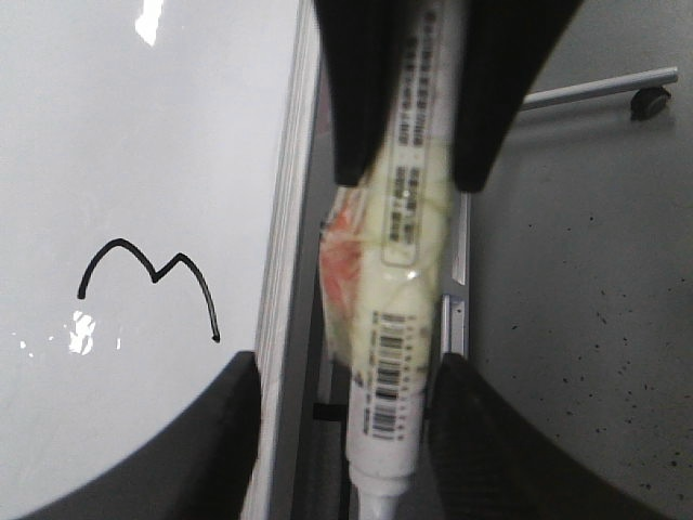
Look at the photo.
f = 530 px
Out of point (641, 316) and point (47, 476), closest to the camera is point (47, 476).
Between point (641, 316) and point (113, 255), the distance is 0.93 m.
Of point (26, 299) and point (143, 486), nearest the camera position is point (143, 486).
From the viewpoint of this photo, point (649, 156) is 1.02 m away.
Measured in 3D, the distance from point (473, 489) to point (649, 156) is 1.10 m.
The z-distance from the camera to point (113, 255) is 0.28 m.
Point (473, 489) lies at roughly 0.09 m from the camera.
